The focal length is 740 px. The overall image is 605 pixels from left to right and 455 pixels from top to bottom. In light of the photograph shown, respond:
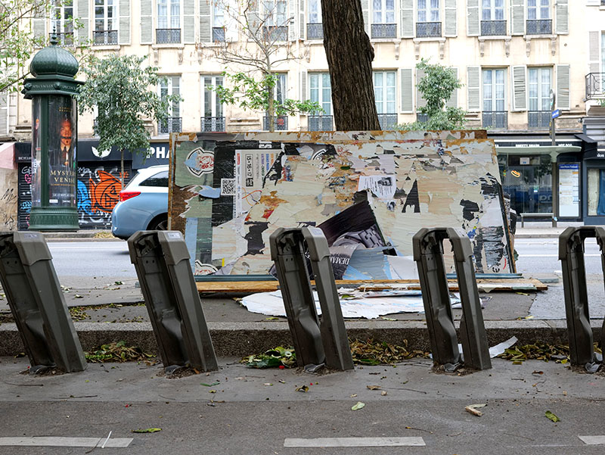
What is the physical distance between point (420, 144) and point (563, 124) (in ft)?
75.6

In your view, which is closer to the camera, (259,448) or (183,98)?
(259,448)

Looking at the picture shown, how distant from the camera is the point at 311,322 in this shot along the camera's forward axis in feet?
15.1

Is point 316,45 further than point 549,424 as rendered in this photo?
Yes

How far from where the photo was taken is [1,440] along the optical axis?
337 centimetres

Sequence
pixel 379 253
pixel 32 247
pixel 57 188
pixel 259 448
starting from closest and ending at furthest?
pixel 259 448 < pixel 32 247 < pixel 379 253 < pixel 57 188

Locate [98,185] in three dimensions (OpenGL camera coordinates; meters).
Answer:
(-8.01, 1.63, -28.91)

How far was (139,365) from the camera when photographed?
16.2 ft

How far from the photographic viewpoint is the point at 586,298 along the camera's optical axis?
459 centimetres

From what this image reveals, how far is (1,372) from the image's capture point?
15.8 feet

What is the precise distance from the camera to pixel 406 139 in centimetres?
748

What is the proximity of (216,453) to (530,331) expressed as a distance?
2815 millimetres

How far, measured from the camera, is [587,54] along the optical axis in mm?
28656

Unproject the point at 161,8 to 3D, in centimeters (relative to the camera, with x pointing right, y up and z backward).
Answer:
(-573, 887, -2988)

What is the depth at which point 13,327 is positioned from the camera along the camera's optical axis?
17.5 ft

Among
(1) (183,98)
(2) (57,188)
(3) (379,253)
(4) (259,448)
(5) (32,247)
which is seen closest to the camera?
(4) (259,448)

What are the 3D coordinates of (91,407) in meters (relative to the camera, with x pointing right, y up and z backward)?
(-1.13, -0.96, -3.94)

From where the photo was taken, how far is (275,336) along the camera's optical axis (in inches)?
204

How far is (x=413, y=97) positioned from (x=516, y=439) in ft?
87.9

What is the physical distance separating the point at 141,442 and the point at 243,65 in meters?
27.1

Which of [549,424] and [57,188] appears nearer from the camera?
[549,424]

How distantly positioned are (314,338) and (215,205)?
3138 mm

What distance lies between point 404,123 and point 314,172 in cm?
2197
